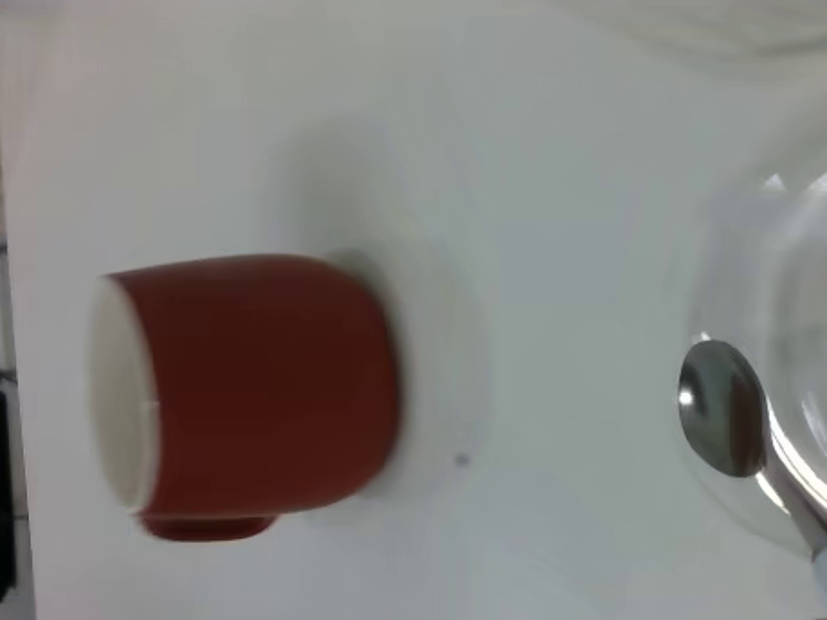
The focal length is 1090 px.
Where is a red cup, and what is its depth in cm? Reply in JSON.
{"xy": [244, 381], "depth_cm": 33.9}
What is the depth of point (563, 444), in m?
0.31
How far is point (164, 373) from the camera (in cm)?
32.8
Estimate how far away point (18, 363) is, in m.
0.87
